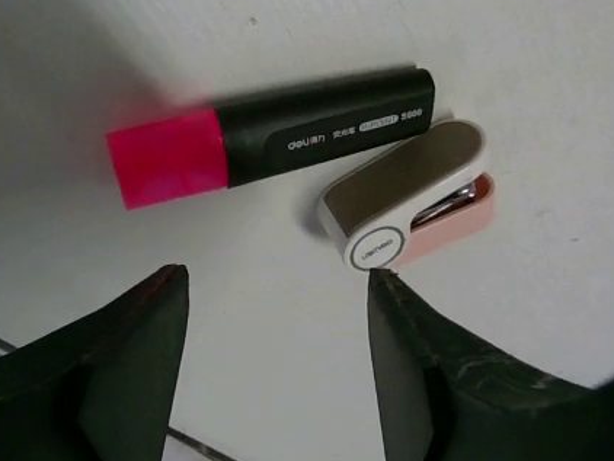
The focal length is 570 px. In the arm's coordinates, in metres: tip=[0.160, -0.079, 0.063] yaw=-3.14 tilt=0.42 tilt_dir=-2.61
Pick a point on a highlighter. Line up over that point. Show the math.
Highlighter: at (259, 135)
Going straight down, the gripper lands at: (233, 191)
Offset right in the image ≈ 0.010 m
Offset up in the image ≈ 0.019 m
Image right, in the arm's axes = (cos(yaw), sin(yaw)) = (cos(-3.14), sin(-3.14)) = (-1.000, -0.002)
Image up, in the arm's axes = (-sin(yaw), cos(yaw)) = (0.002, -1.000)
Move = offset right × image right + offset up × image up = 0.010 × (-1.000, -0.002) + 0.019 × (0.002, -1.000) = (-0.010, -0.019) m
Goal = tip + move = (0.160, -0.079) + (-0.010, -0.019) = (0.150, -0.098) m
Length of the move = √((-0.010)² + (-0.019)²) = 0.021 m
Already lined up (within 0.02 m)? 0.021 ≥ 0.02, so no
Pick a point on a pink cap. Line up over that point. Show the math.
Pink cap: at (166, 159)
Going straight down, the gripper lands at: (233, 191)
Offset right in the image ≈ -0.018 m
Offset up in the image ≈ 0.016 m
Image right, in the arm's axes = (cos(yaw), sin(yaw)) = (cos(-3.14), sin(-3.14)) = (-1.000, -0.002)
Image up, in the arm's axes = (-sin(yaw), cos(yaw)) = (0.002, -1.000)
Move = offset right × image right + offset up × image up = -0.018 × (-1.000, -0.002) + 0.016 × (0.002, -1.000) = (0.018, -0.016) m
Goal = tip + move = (0.160, -0.079) + (0.018, -0.016) = (0.178, -0.095) m
Length of the move = √(0.018² + (-0.016)²) = 0.024 m
Already lined up (within 0.02 m)? 0.024 ≥ 0.02, so no
